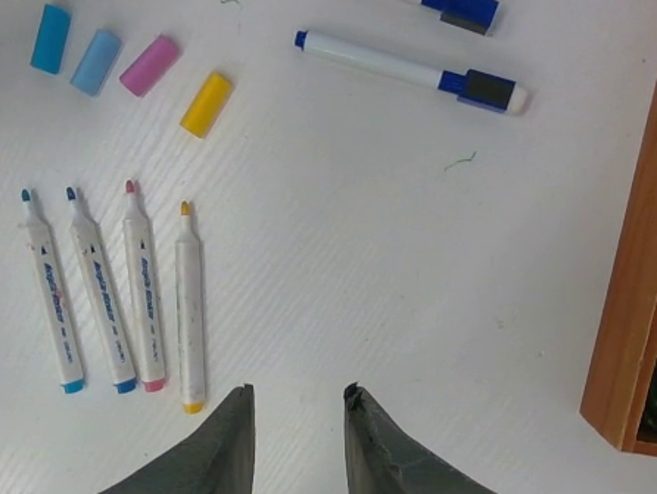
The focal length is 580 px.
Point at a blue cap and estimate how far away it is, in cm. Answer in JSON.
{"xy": [102, 53], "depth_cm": 28.0}
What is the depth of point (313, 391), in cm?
31.0
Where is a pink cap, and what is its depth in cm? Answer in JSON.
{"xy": [161, 55], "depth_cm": 27.7}
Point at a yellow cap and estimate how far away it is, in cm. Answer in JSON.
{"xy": [209, 102], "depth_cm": 27.9}
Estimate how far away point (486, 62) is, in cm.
27.0
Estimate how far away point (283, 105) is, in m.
0.283
